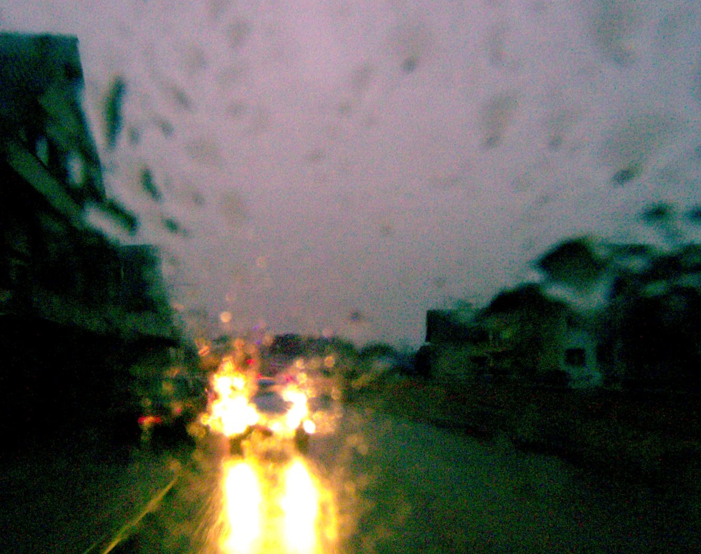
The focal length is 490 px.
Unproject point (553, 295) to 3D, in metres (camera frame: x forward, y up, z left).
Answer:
(49.91, -2.19, -18.72)

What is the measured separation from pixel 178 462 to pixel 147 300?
2071 centimetres

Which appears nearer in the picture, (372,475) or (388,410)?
(372,475)

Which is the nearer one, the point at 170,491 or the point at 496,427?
the point at 170,491

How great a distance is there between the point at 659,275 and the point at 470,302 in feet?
148

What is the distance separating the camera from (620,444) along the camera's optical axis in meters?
8.49

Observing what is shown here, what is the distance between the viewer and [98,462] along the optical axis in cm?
873

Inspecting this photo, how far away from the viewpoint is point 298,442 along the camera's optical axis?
11.1 meters

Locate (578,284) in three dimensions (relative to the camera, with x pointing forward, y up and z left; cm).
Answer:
(4176, -100, -1740)

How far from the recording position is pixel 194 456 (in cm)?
997

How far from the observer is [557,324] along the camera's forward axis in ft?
155

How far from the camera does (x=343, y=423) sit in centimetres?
1551

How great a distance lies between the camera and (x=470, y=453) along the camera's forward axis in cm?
963

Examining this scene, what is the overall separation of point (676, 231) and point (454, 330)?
3643 cm

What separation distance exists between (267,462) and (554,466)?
548 cm

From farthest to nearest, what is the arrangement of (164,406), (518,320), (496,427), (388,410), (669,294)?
(518,320) > (669,294) > (388,410) > (496,427) > (164,406)

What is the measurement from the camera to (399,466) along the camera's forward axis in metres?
8.34

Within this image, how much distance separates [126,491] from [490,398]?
10028 millimetres

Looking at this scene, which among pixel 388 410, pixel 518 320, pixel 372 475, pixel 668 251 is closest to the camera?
pixel 372 475

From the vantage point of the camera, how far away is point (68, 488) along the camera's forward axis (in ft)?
21.7

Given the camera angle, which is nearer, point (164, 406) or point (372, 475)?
point (372, 475)

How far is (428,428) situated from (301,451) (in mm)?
5133

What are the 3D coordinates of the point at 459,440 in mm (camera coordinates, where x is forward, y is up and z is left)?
(11403, -3815, -2525)
